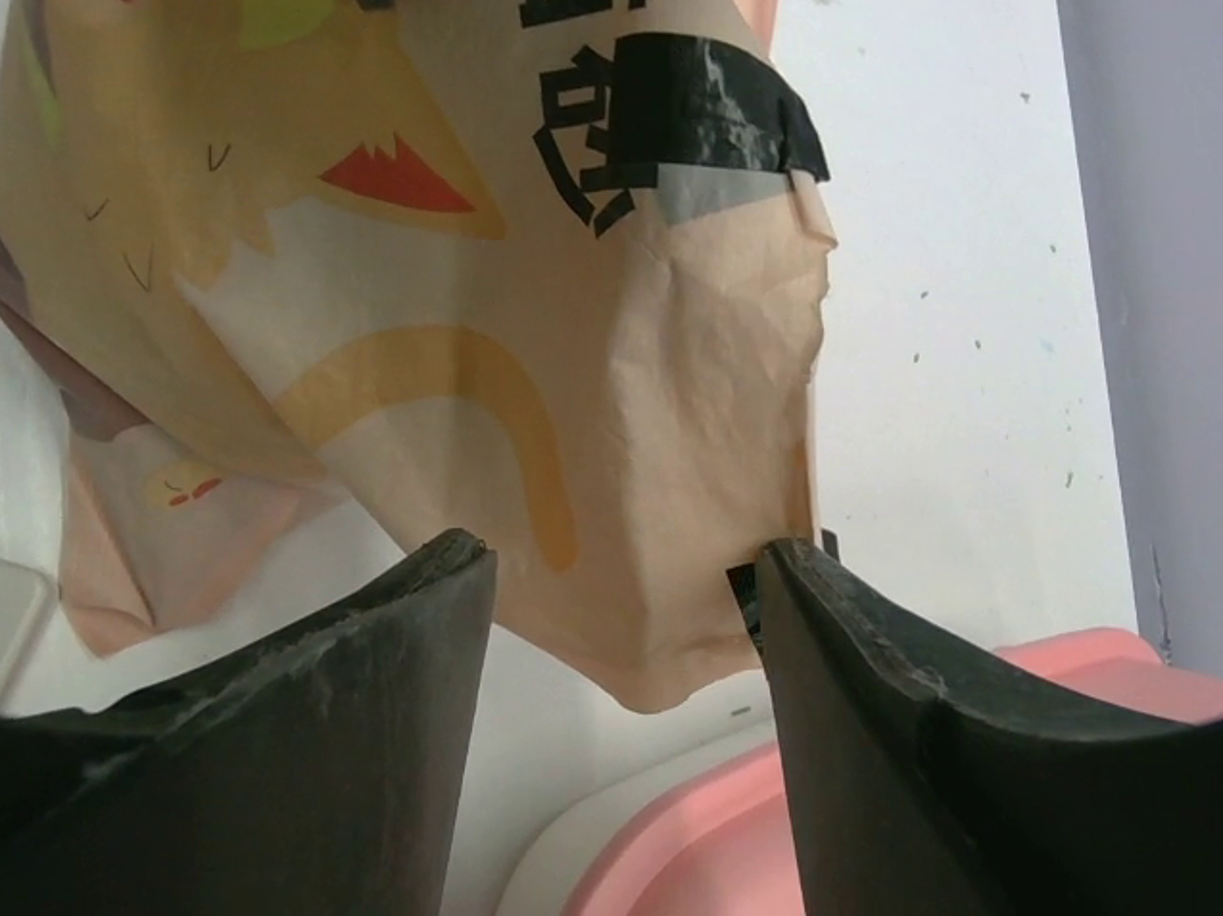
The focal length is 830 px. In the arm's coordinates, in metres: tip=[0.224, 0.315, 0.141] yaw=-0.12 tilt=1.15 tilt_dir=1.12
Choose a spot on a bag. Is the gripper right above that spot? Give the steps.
Bag: at (402, 242)
Going straight down, the gripper lands at: (622, 552)
Gap right in the image ≈ -0.040 m
Gap up in the image ≈ 0.053 m
Image right, in the arm's axes = (cos(yaw), sin(yaw)) = (cos(-0.12), sin(-0.12)) = (0.993, -0.120)
Image up, in the arm's axes = (-sin(yaw), cos(yaw)) = (0.120, 0.993)
Move = gap right × image right + gap up × image up = -0.040 × (0.993, -0.120) + 0.053 × (0.120, 0.993) = (-0.033, 0.057) m
New position = tip + move = (0.224, 0.315) + (-0.033, 0.057) = (0.191, 0.372) m
Distance to move = √((-0.033)² + 0.057²) = 0.066 m
Lined up (within 0.02 m)? 0.066 ≥ 0.02, so no
